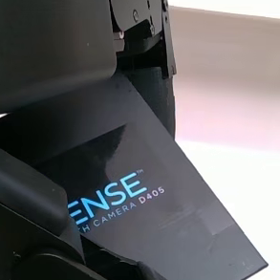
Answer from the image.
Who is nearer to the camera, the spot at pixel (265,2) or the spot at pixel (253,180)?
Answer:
spot at pixel (253,180)
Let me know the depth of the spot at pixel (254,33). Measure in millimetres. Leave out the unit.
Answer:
474
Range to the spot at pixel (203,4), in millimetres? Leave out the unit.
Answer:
460
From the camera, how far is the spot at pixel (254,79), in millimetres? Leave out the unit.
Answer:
485
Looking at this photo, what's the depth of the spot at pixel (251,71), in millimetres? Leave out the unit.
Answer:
483
